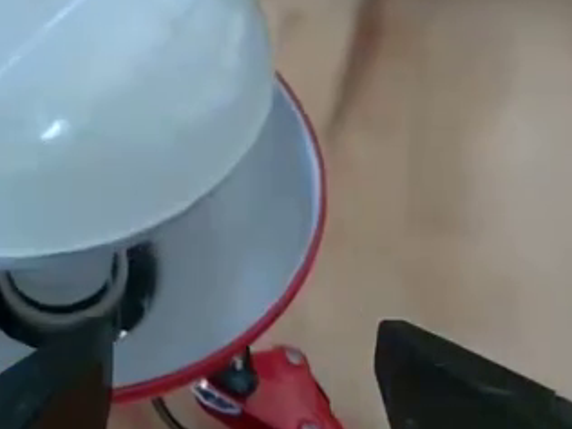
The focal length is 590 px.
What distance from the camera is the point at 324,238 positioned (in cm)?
27.1

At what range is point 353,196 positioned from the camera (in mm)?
289

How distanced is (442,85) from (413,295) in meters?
0.15

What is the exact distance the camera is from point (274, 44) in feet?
1.26

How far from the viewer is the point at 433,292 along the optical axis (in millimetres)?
251

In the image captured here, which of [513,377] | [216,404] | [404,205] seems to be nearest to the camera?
[513,377]

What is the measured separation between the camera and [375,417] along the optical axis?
212mm

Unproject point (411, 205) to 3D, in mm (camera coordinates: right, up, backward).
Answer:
(57, 4, -285)

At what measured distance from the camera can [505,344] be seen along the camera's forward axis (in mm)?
234

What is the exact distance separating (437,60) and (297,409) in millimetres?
249

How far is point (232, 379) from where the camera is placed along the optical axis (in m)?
0.19

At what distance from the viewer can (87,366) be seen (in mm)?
81

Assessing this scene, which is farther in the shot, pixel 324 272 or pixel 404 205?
pixel 404 205

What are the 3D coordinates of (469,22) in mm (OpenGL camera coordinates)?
(112, 120, -395)

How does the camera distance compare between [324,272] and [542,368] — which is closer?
[542,368]

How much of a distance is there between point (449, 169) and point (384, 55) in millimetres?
104

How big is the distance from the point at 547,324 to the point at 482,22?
22.4 centimetres

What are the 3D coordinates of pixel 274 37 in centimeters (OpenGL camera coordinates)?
(-0.9, 11.5, -38.9)

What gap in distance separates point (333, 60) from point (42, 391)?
0.33 metres

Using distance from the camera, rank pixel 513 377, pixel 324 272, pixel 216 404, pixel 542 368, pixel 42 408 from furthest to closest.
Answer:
pixel 324 272 → pixel 542 368 → pixel 216 404 → pixel 513 377 → pixel 42 408

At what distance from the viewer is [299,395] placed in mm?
192

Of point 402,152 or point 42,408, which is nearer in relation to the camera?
point 42,408
